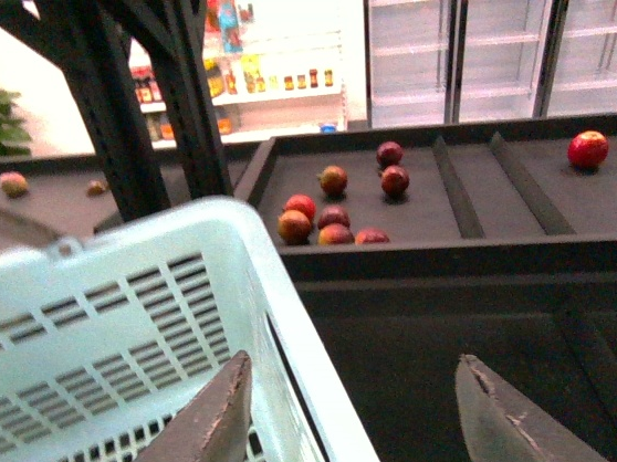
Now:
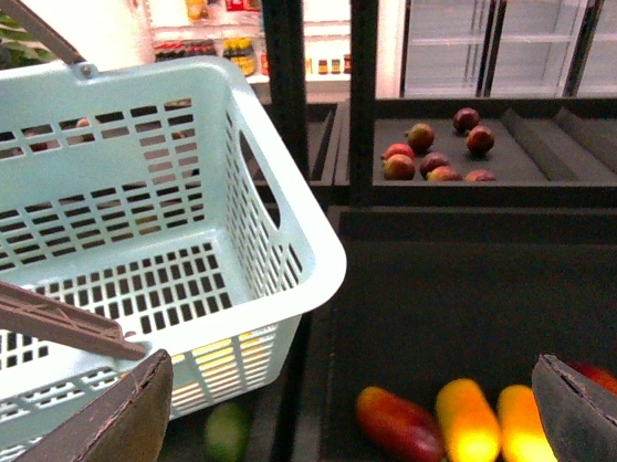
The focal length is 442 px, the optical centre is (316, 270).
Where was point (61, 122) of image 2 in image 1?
[43, 308]
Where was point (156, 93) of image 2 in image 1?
[155, 255]
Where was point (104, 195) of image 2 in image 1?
[111, 362]
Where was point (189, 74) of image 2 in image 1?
[194, 228]
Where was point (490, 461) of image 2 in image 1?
out of view
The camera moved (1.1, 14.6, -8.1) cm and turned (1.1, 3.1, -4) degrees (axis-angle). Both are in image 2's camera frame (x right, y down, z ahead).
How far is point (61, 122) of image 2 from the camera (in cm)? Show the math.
Match in image 1: (43, 308)
Lens distortion: small
Corrected for the turn = (43, 308) rotated by (-1.1, -3.1, 4) degrees = (6, 297)
Disparity in y = 297 - 122 = 175 px
Pixels from centre = 297 - 270 = 27 px
Depth = (focal length × move down - pixels from centre × move ahead) / disparity = (442 × 14.6 - 27 × (-8.1)) / 175 = (6453.2 - (-218.7)) / 175 = 6671.9 / 175 = 38.1 cm
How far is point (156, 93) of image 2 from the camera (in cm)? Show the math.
Match in image 1: (155, 255)
Lens distortion: small
Corrected for the turn = (155, 255) rotated by (-1.1, -3.1, 4) degrees = (129, 251)
Disparity in y = 251 - 93 = 158 px
Pixels from centre = 251 - 270 = -19 px
Depth = (focal length × move down - pixels from centre × move ahead) / disparity = (442 × 14.6 - (-19) × (-8.1)) / 158 = (6453.2 - 153.9) / 158 = 6299.3 / 158 = 39.9 cm
